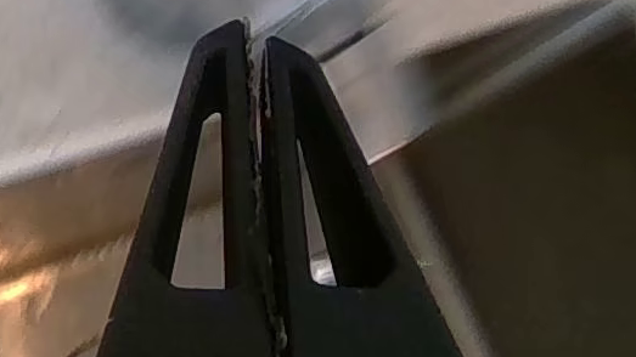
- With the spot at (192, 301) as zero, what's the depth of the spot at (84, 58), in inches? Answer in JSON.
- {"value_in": 6.3}
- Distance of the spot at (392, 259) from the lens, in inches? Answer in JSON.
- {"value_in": 3.7}
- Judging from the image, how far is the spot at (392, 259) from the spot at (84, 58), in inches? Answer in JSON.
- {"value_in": 7.1}
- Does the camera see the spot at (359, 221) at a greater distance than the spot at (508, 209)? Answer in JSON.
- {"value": false}
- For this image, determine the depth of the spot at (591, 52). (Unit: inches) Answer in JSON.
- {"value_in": 17.4}
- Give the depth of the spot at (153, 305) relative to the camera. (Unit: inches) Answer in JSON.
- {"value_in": 3.3}
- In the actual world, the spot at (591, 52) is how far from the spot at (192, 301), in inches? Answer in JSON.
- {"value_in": 15.6}
